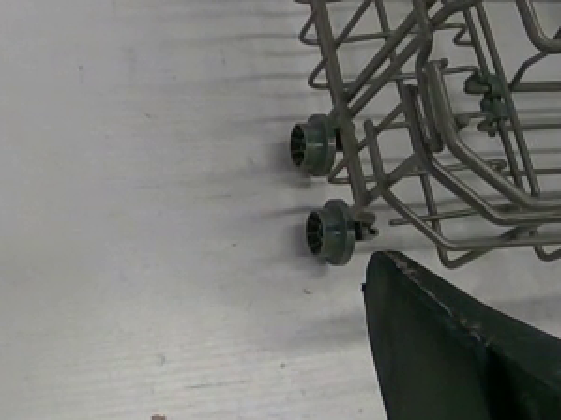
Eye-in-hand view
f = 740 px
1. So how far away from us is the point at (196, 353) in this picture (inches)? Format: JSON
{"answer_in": 15.0}
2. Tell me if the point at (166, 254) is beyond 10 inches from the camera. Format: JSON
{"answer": true}
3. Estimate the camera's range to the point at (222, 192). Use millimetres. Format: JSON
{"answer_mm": 418}
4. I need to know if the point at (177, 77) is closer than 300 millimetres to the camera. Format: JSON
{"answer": false}
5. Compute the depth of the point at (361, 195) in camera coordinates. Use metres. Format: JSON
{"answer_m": 0.359}
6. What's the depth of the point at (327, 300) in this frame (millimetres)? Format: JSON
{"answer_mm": 413}
